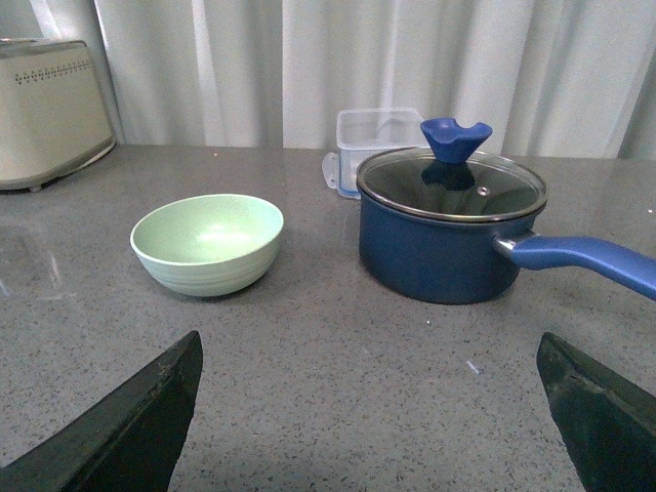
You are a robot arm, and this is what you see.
- Horizontally in the image, which side of the gripper is the green bowl at (207,243) on?
(a) left
(b) right
- (a)
- To back the gripper away from the lidded navy saucepan along the image's horizontal axis, should it move left or right?
(a) right
(b) left
- (b)
